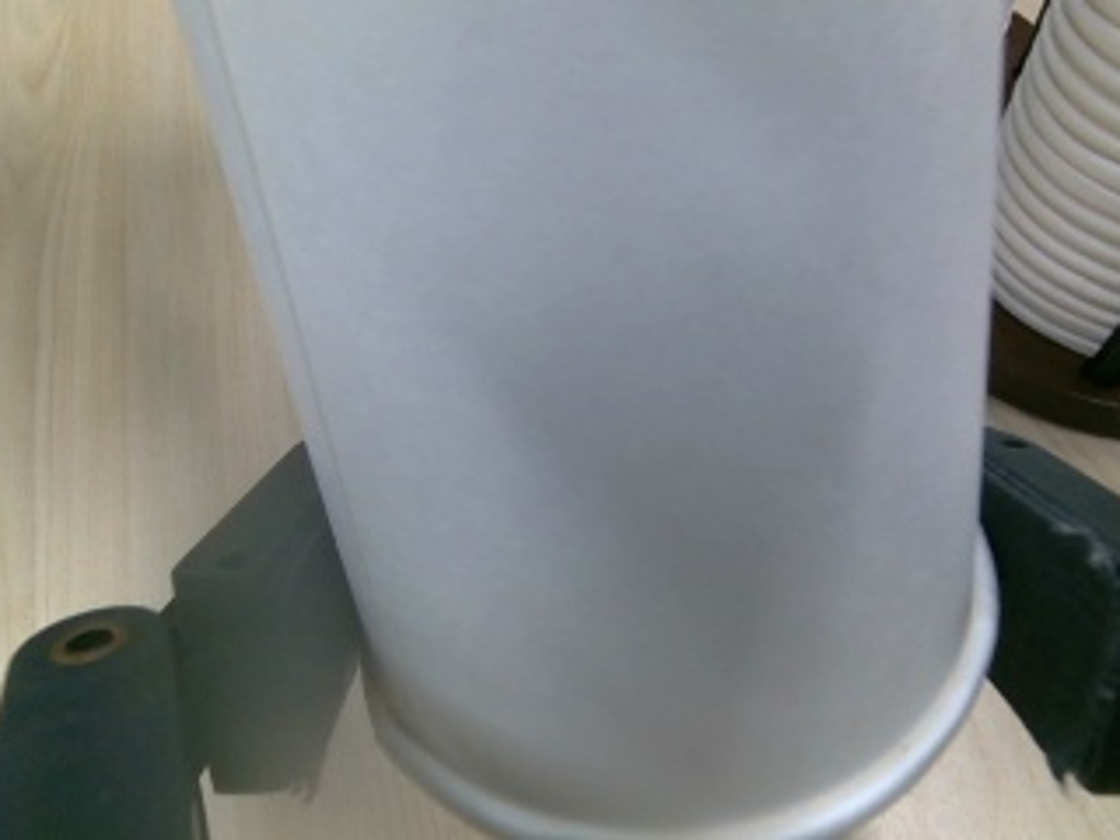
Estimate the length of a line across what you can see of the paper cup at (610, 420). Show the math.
True span: about 6.1 cm
Endpoints: (302, 420), (981, 420)
Apparent span = 981 - 302 = 679 px
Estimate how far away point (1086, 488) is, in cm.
7.8
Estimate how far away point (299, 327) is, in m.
0.06
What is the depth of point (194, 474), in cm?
18.8
